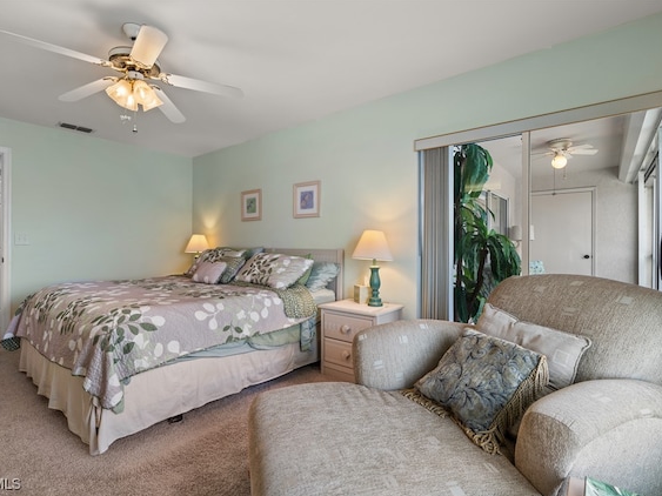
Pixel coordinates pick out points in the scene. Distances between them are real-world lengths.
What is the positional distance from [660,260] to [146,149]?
5.03 meters

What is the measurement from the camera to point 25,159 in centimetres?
346

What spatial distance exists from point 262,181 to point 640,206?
323 centimetres

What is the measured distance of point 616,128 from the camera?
2.12 meters

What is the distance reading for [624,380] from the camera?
1176mm

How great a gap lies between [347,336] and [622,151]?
6.90 feet

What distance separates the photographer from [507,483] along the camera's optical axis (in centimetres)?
95

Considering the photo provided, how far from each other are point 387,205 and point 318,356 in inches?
57.7

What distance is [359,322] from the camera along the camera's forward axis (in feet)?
8.53

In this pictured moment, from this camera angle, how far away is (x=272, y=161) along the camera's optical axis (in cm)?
387

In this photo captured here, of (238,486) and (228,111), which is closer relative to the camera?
(238,486)

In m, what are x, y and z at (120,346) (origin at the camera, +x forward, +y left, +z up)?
(1.77, 1.10, -0.51)

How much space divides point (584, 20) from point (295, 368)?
118 inches

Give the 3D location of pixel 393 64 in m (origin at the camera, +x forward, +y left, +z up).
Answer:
(2.40, -0.42, 1.26)

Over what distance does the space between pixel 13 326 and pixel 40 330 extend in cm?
69

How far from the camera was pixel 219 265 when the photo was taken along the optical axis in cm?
343

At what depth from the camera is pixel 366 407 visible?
134 centimetres

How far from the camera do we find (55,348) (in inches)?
80.9

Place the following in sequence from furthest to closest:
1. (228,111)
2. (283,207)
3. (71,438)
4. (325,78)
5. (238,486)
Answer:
1. (283,207)
2. (228,111)
3. (325,78)
4. (71,438)
5. (238,486)

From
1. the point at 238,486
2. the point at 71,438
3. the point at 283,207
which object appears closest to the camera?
the point at 238,486

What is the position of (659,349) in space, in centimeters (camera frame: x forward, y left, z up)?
(122, -110, -34)

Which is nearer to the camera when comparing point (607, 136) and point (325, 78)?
point (607, 136)

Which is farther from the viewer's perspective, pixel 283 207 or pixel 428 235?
pixel 283 207
